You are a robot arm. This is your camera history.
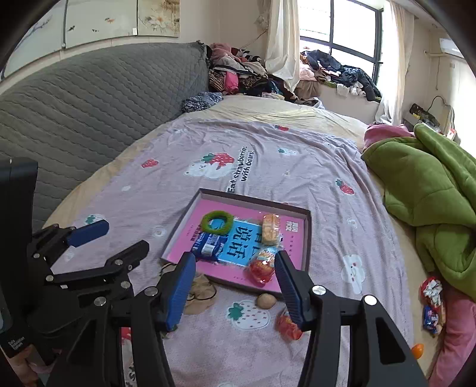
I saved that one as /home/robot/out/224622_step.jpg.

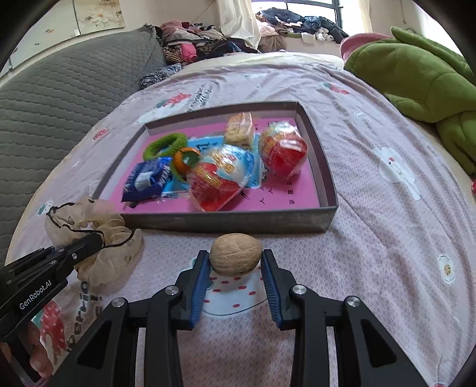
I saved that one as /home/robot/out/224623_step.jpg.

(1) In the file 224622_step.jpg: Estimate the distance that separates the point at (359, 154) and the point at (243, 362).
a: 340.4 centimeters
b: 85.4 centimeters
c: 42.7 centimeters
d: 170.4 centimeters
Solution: b
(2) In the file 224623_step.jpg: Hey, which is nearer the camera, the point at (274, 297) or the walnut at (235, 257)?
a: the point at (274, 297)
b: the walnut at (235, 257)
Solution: a
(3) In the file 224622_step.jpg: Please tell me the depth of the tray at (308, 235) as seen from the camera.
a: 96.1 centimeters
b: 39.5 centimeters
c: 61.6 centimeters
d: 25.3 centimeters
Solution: b
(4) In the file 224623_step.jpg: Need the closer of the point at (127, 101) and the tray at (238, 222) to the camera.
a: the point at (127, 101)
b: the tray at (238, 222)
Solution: b
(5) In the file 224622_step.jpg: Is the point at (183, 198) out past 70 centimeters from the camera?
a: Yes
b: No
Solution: b
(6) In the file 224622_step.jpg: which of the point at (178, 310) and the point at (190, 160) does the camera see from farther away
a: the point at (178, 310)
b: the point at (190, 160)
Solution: b
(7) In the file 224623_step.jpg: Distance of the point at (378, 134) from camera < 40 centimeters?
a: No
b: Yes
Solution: b
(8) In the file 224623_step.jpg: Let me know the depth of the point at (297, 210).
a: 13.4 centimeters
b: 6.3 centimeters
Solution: a
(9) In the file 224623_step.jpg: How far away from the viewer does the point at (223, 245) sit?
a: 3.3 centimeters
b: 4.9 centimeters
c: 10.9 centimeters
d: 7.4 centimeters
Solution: c
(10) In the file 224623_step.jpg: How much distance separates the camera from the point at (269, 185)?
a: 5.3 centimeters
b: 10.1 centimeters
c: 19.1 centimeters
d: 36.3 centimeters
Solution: c
